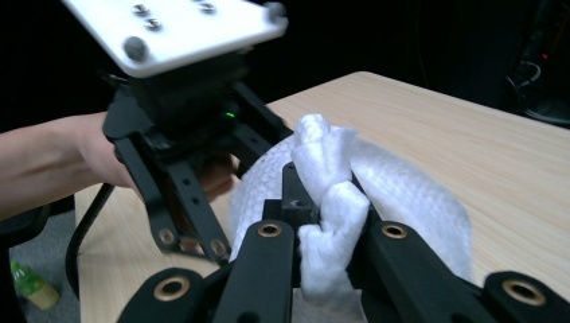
So how far away from us is the spot at <338, 171> in this picture, in centimetres? Somewhere near 8.3 centimetres.
Estimate depth: the spot at <483, 88>. Report lengths in centimetres. 139.7 centimetres.
Estimate the camera's range to the spot at <518, 50>. Report lengths in centimetres. Somewhere near 134.9 centimetres.
I need to know which of the spot at <149, 115> and the spot at <473, 80> is farther from the camera. The spot at <473, 80>, it's more distant.
Quick one: depth of the spot at <312, 93>, in centimetres? Maybe 60.0 centimetres.
Quick one: depth of the spot at <364, 76>, in centimetres? 64.6 centimetres.
Please compute the straight-line distance between the spot at <483, 88> and the spot at <364, 76>. Report lengths in centimetres. They're about 109.4 centimetres apart.
